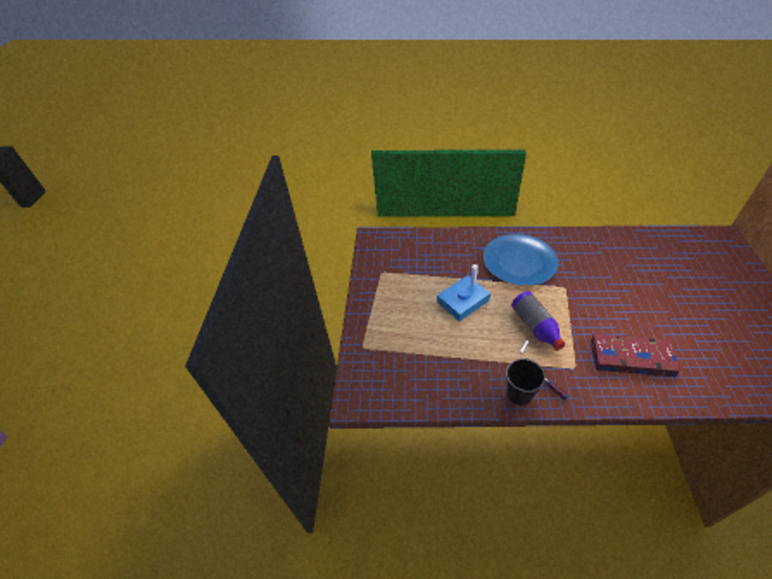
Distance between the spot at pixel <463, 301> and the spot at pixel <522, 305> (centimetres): 15.2
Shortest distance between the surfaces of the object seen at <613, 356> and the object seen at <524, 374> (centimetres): 16.8
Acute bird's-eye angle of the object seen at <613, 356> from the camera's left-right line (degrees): 10
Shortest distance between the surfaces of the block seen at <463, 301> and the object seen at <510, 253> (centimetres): 6.9
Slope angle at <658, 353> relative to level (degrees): 0
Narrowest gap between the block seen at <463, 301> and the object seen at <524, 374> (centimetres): 21.1
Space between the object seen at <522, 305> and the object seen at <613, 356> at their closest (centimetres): 7.6
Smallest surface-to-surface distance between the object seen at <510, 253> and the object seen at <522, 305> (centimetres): 5.6
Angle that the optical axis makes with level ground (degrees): 47
